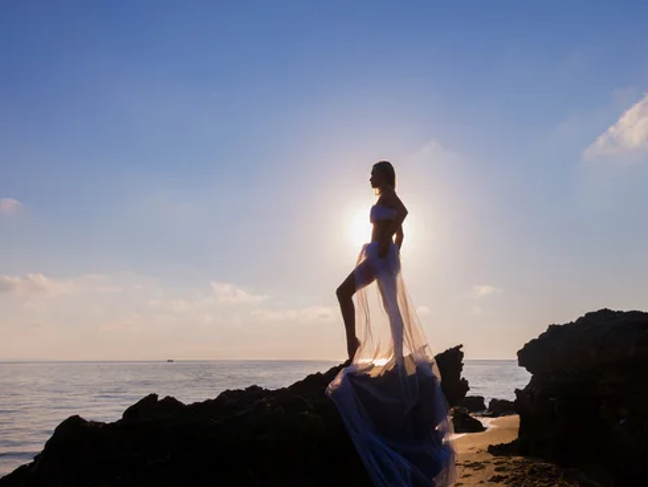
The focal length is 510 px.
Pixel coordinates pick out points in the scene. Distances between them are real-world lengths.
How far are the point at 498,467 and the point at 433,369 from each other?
566 cm

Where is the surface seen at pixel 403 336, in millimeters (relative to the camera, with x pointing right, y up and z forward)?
(1105, -1292, 7104)

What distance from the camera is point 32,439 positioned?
77.7 ft

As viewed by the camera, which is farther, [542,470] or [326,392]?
[542,470]

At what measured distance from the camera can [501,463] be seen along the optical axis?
11670mm

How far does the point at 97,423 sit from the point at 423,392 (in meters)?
3.95

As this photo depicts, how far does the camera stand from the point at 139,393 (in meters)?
53.2

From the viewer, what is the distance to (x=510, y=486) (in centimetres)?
964

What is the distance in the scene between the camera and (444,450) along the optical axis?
21.4ft

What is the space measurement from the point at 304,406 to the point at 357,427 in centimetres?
69

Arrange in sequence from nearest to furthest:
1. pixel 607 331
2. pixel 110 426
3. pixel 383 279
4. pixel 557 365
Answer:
pixel 110 426 < pixel 383 279 < pixel 607 331 < pixel 557 365

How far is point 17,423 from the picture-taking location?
28580 mm

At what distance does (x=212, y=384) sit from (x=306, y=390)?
68209 millimetres

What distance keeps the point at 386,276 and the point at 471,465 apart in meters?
6.92

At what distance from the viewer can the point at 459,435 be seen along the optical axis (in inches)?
821

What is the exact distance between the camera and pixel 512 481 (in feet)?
32.8

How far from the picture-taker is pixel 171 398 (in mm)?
6235

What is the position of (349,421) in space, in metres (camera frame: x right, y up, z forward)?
(0.30, -2.11, 6.08)

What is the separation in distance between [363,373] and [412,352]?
2.95 feet

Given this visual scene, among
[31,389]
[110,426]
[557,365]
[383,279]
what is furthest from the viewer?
[31,389]

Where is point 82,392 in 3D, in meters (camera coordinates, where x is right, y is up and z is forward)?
(-25.09, -15.50, 53.76)

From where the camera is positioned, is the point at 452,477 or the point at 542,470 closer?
the point at 452,477

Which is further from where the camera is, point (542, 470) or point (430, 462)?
point (542, 470)
